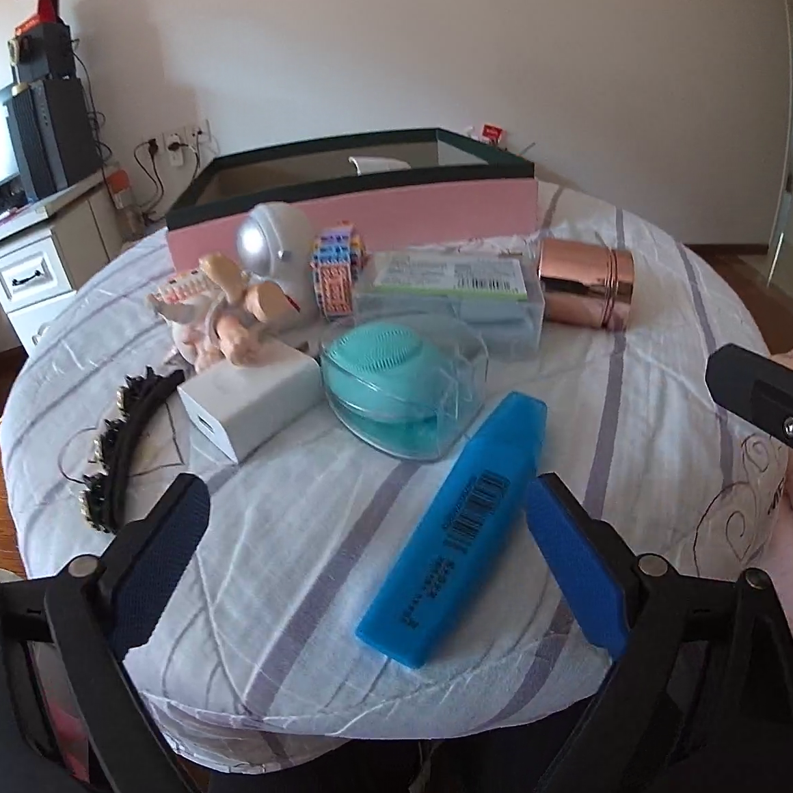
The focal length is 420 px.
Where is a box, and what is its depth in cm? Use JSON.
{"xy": [238, 405], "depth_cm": 15.0}
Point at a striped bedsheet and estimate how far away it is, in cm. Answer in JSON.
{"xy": [254, 674], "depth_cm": 9.1}
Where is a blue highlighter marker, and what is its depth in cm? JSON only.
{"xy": [451, 550], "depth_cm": 10.5}
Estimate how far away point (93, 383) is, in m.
0.201
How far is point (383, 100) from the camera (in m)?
1.275
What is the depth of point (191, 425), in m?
0.170
